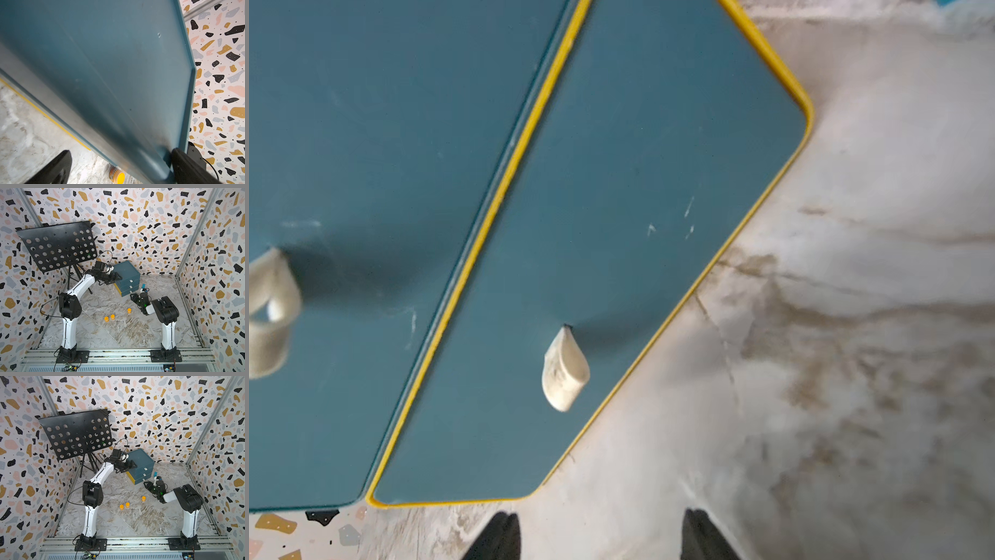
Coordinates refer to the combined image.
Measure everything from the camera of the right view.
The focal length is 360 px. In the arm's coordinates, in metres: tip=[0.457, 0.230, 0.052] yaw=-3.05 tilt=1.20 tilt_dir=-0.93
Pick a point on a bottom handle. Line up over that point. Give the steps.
Bottom handle: pixel (565, 370)
Going straight down, the gripper lands at: (688, 527)
Offset right in the image ≈ -0.003 m
Offset up in the image ≈ 0.038 m
Image right, in the arm's axes = (cos(yaw), sin(yaw)) = (cos(-3.05), sin(-3.05)) = (-0.996, -0.091)
Image up, in the arm's axes = (-sin(yaw), cos(yaw)) = (0.091, -0.996)
Move = offset right × image right + offset up × image up = -0.003 × (-0.996, -0.091) + 0.038 × (0.091, -0.996) = (0.006, -0.038) m
New position = tip + move = (0.457, 0.230) + (0.006, -0.038) = (0.463, 0.192) m
Length of the move = √(0.006² + (-0.038)²) = 0.038 m
Lined up to begin with (within 0.02 m)? 0.038 ≥ 0.02, so no
